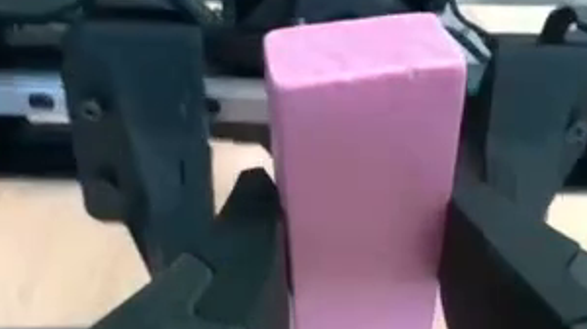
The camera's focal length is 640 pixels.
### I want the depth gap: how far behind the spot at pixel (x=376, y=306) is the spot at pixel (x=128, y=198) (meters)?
0.032

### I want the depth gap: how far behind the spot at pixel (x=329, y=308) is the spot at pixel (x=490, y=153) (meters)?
0.030

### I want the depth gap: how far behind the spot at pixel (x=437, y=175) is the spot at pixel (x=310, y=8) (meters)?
0.067

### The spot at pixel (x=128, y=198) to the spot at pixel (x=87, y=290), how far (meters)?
0.256

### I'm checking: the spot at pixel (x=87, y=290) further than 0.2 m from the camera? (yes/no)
yes

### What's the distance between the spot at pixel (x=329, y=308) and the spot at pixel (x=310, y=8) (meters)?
0.081

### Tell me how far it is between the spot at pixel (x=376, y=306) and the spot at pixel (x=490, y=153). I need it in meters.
0.047

